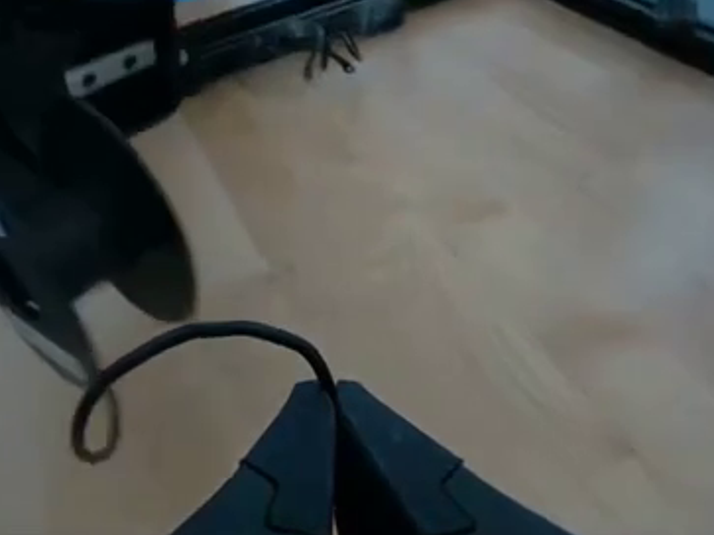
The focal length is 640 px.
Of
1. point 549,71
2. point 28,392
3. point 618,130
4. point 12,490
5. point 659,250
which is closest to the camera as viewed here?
point 12,490

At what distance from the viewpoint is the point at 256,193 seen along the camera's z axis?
0.38 meters

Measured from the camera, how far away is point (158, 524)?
237 millimetres

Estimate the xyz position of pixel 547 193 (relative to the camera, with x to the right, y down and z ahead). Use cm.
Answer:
(10.0, -3.9, 35.8)

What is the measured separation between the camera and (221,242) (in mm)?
353

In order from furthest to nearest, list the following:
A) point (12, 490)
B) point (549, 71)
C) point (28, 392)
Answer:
point (549, 71) > point (28, 392) > point (12, 490)

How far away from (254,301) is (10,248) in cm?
16.1

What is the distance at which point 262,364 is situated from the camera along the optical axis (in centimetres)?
29.0

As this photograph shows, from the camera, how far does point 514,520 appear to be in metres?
0.06

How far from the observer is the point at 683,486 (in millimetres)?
237

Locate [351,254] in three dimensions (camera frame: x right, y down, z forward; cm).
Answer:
(-0.4, -0.6, 33.7)

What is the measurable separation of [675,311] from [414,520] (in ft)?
0.87

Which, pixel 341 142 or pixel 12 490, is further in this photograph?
pixel 341 142

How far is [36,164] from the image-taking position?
0.565 ft

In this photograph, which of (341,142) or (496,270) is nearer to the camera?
(496,270)

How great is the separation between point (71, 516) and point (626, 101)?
380 mm

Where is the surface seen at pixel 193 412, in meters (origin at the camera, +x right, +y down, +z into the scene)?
(-0.072, 0.064, 0.274)

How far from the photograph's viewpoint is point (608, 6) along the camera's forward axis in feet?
1.57

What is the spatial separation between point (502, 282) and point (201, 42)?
1.041ft

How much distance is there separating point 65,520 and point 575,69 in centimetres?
40.1

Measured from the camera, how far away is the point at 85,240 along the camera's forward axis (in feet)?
0.55

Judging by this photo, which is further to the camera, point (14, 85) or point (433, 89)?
point (433, 89)
